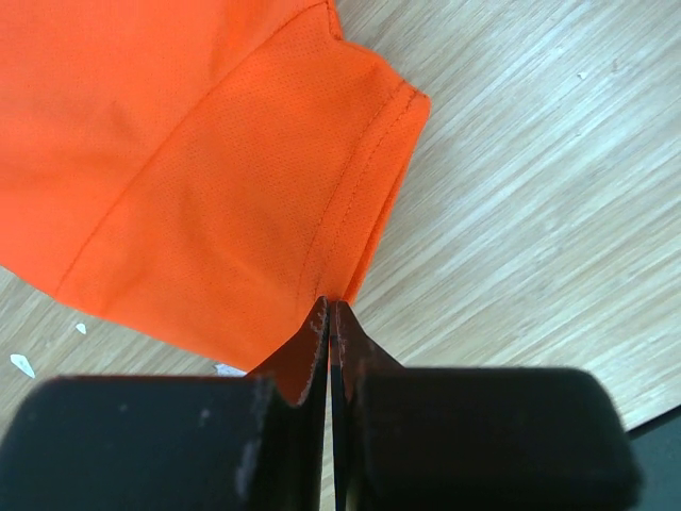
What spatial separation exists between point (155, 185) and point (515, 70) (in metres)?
0.150

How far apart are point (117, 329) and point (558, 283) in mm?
211

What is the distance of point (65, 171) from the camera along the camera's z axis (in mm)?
179

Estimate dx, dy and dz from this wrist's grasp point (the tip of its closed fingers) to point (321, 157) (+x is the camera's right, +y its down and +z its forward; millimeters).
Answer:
(-4, -58, 14)

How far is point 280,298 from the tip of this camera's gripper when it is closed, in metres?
0.041

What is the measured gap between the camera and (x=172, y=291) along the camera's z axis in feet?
0.626

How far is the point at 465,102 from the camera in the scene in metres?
0.159

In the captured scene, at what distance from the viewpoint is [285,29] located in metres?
0.152

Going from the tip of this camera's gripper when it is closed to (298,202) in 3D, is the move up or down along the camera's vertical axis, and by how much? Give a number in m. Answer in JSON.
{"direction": "up", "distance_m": 0.040}

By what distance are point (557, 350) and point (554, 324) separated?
0.044 feet

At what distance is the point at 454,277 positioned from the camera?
182 mm

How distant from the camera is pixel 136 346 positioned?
212 millimetres

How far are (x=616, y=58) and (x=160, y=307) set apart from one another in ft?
0.697

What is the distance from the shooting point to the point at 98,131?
6.77 inches

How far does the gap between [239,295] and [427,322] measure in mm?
85

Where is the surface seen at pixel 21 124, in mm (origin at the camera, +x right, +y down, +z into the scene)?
(-135, -56, 174)

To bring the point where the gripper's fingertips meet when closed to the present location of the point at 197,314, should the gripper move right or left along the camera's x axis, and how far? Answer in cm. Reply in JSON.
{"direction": "left", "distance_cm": 6.3}

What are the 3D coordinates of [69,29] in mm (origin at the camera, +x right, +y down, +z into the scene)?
(-106, -89, 160)

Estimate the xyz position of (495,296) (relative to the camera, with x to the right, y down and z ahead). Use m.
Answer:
(0.067, 0.017, 0.183)

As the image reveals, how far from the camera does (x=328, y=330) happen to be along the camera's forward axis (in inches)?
4.53

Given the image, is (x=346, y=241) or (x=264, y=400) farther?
(x=346, y=241)

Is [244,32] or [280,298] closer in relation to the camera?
[244,32]

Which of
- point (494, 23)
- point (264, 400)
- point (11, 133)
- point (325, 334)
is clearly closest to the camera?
point (264, 400)

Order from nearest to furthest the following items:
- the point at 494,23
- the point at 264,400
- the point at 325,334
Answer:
the point at 264,400
the point at 325,334
the point at 494,23

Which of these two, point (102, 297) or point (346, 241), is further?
point (102, 297)

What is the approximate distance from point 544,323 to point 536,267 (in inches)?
1.05

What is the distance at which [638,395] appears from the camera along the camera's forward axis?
190 mm
